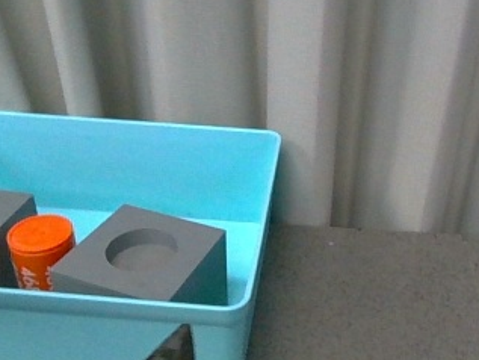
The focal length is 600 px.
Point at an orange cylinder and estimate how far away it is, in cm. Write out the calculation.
Position in the image: (38, 239)
Endpoints: (11, 252), (65, 252)
Span in the image = 65 - 11 = 54 px
True span ≈ 3.6 cm
Depth = focal length · true span / span in the image = 600 · 3.6 / 54 = 40.0 cm
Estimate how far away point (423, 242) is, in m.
0.591
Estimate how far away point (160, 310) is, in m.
0.352
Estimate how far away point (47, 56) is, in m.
0.552
